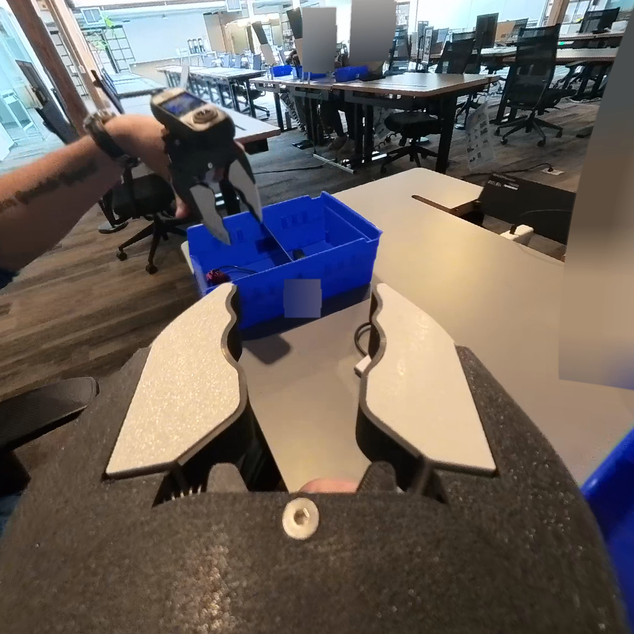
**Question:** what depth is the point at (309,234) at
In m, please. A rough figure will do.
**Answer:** 0.64

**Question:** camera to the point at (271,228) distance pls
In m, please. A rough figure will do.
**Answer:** 0.60

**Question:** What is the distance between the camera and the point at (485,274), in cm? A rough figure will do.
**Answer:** 54

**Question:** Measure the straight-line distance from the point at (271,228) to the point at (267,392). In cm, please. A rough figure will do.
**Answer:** 34

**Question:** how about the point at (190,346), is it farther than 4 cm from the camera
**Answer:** Yes.

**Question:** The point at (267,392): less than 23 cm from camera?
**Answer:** No.

